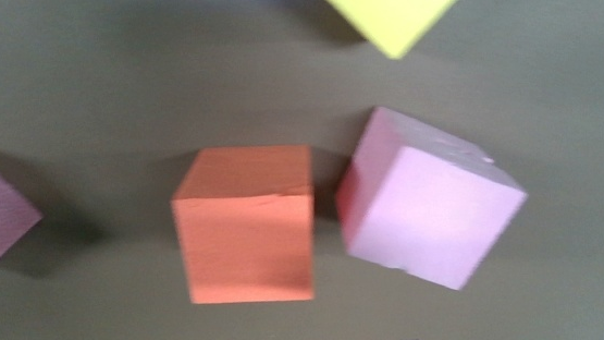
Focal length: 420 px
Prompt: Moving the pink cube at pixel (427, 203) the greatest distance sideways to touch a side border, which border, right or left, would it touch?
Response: Left.

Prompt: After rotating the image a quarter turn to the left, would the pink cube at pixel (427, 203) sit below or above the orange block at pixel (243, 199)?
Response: Above.

